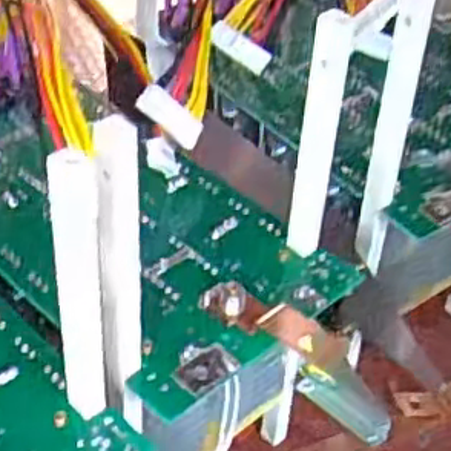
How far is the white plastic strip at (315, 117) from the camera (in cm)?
42.3
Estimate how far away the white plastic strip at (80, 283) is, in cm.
34.9
